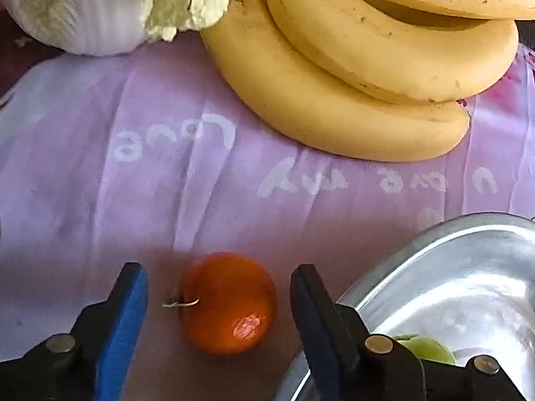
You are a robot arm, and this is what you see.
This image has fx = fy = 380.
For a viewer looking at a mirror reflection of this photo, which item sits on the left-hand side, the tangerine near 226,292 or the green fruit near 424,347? The green fruit.
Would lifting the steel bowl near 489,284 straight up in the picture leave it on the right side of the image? Yes.
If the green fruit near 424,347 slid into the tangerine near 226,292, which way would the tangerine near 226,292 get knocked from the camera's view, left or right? Left.
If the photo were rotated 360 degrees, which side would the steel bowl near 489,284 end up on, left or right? Right.
